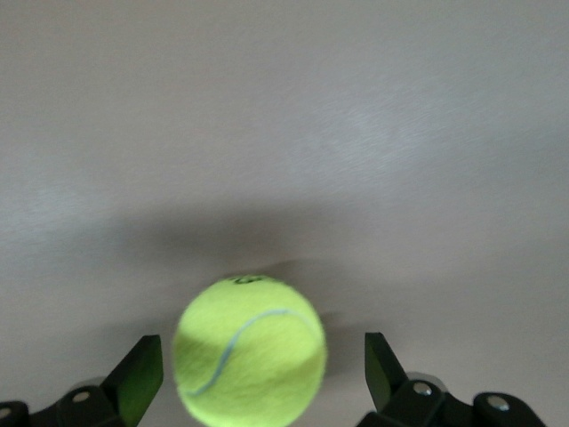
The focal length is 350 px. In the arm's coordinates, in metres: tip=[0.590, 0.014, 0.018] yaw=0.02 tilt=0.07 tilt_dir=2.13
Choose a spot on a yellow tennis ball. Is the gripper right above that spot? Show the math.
Yellow tennis ball: at (250, 342)
Spot straight below the gripper: (264, 340)
Gap right in the image ≈ -0.002 m
Gap up in the image ≈ 0.014 m
Image right, in the arm's axes = (cos(yaw), sin(yaw)) = (cos(0.02), sin(0.02)) = (1.000, 0.020)
Image up, in the arm's axes = (-sin(yaw), cos(yaw)) = (-0.020, 1.000)
Move = gap right × image right + gap up × image up = -0.002 × (1.000, 0.020) + 0.014 × (-0.020, 1.000) = (-0.002, 0.014) m
New position = tip + move = (0.590, 0.014) + (-0.002, 0.014) = (0.588, 0.028) m
Length of the move = √((-0.002)² + 0.014²) = 0.014 m
Lined up (within 0.02 m)? 0.014 < 0.02, so yes
